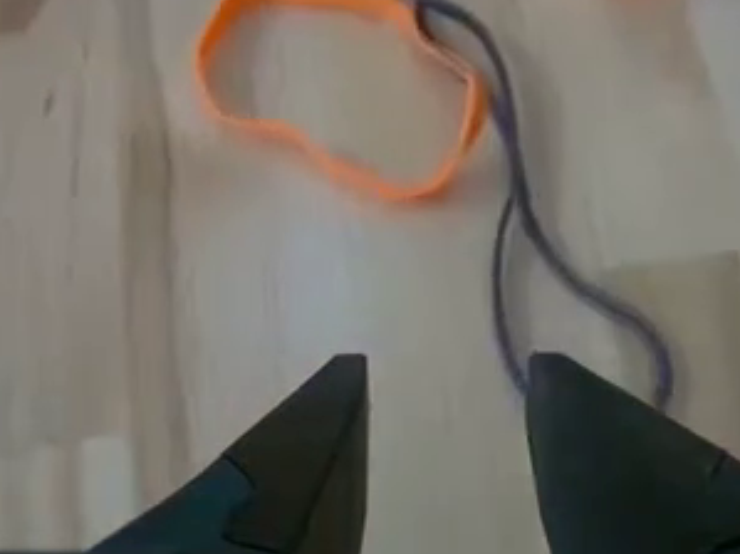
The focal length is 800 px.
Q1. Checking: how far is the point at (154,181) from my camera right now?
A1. 168 mm.

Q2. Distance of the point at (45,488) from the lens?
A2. 147 mm.

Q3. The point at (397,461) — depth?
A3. 150 mm.

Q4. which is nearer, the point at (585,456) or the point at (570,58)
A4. The point at (585,456).

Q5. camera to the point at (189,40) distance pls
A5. 180 mm.

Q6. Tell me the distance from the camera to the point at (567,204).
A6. 168 mm.

